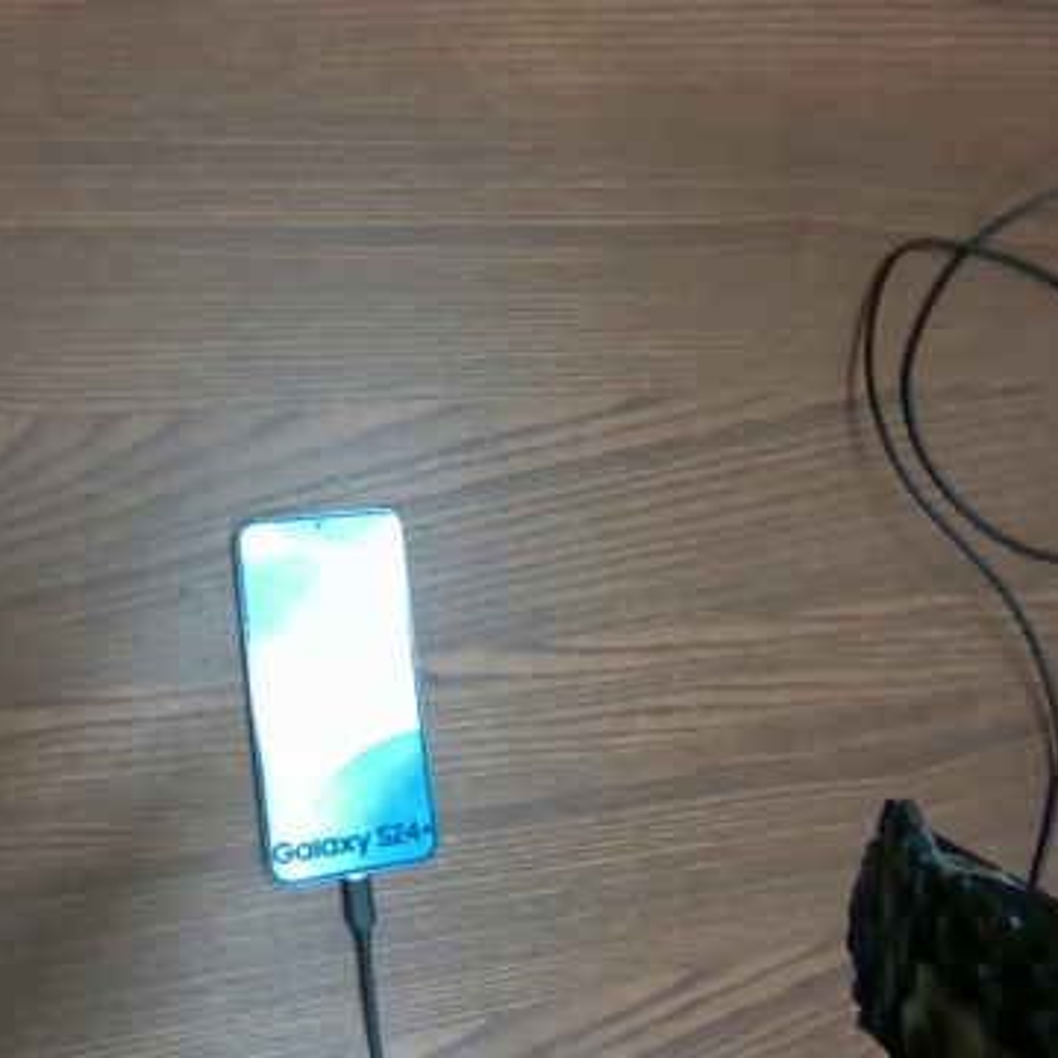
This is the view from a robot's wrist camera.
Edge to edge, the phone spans 7 cm.
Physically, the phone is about 16 cm in length.
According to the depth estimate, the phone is 42 cm from the camera.
